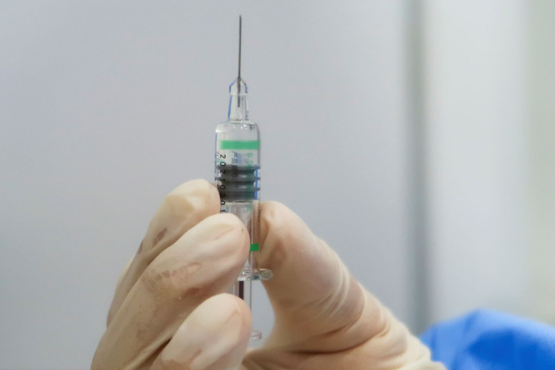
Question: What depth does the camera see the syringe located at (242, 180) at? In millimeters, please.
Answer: 127 millimeters

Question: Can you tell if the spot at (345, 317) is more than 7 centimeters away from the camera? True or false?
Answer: true

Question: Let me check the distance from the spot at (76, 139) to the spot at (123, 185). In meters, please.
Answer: 0.019 meters

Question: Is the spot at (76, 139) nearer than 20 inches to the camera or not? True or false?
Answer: true

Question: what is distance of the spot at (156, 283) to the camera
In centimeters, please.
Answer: 11.4 centimeters

